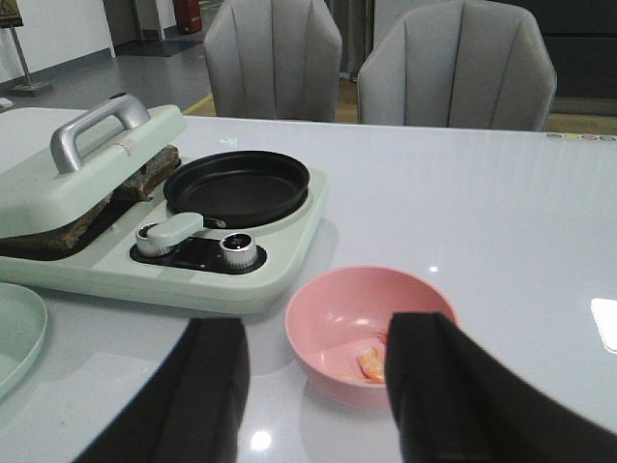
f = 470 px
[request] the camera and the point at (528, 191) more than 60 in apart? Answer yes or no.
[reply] No.
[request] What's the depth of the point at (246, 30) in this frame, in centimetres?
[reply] About 170.1 cm.
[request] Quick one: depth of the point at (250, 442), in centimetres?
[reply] About 35.1 cm.
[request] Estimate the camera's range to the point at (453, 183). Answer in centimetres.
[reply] About 69.2 cm.
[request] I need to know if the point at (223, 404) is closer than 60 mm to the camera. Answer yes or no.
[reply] No.
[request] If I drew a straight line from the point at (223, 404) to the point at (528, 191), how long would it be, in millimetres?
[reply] About 668 mm.
